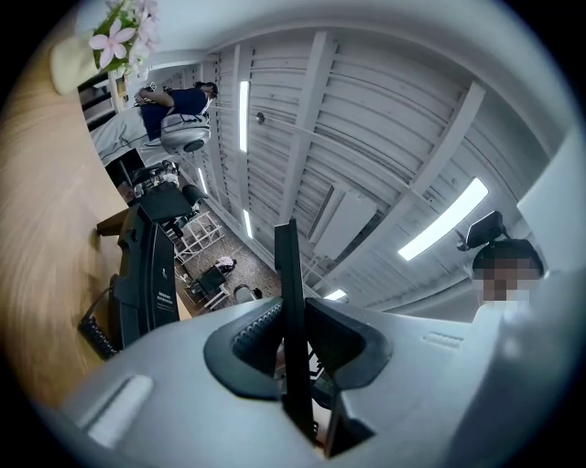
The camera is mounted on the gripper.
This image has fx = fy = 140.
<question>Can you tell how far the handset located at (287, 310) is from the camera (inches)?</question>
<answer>Depth: 3.8 in.</answer>
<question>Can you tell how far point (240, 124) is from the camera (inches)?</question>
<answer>Depth: 73.0 in.</answer>
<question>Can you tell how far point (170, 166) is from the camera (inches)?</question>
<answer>Depth: 173.7 in.</answer>
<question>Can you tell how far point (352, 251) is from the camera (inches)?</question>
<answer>Depth: 93.9 in.</answer>
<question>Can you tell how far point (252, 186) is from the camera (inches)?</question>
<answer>Depth: 141.0 in.</answer>
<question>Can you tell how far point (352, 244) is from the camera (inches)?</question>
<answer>Depth: 97.3 in.</answer>
